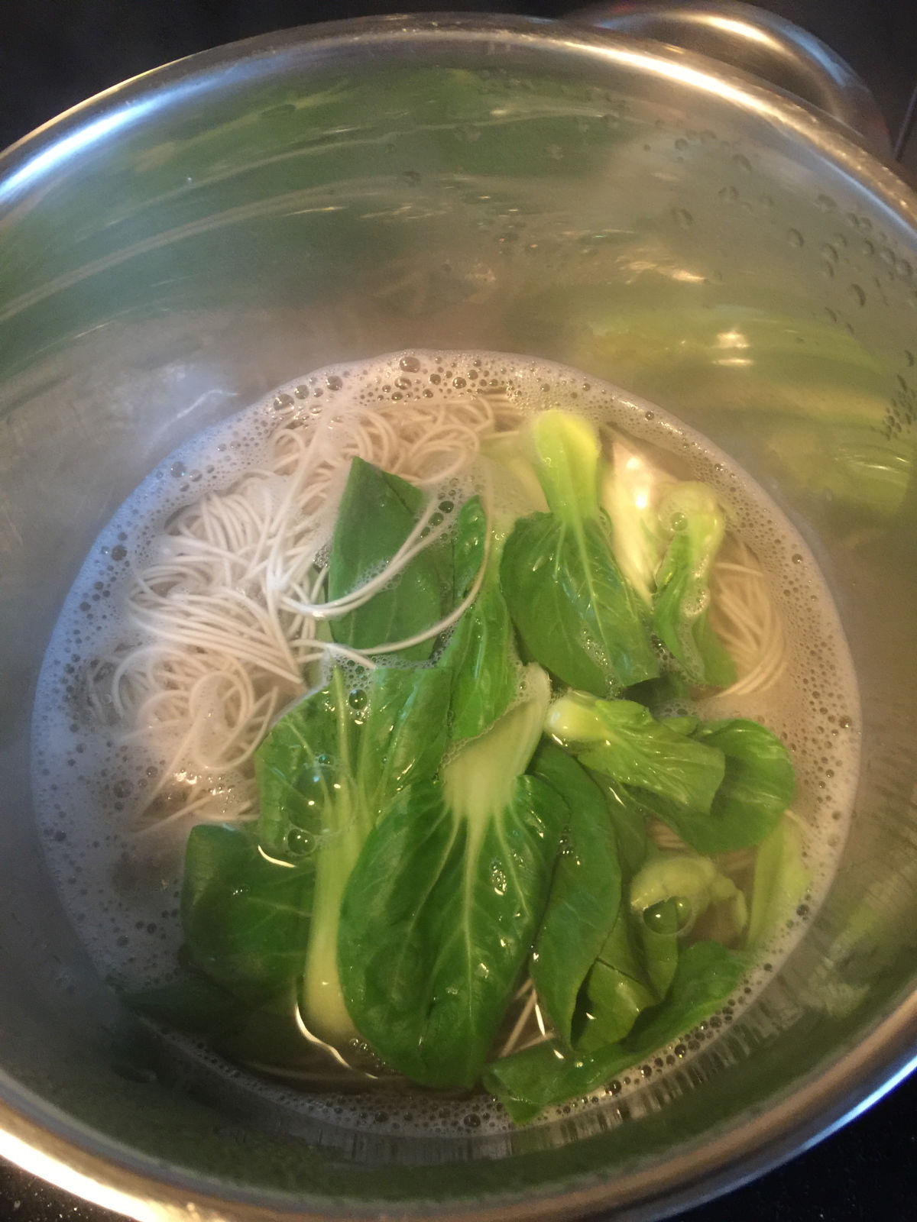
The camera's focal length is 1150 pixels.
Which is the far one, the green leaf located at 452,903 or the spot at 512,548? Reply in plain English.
the spot at 512,548
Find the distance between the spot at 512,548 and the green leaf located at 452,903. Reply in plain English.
Straight line: 9.8 centimeters.
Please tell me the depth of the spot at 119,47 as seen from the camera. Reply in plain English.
The camera is 32.9 centimeters from the spot at 119,47.
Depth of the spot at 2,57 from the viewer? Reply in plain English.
The depth is 32.5 centimeters.
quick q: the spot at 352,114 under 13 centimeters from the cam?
no
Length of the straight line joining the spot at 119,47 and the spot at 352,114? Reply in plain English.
Looks like 8.8 centimeters.
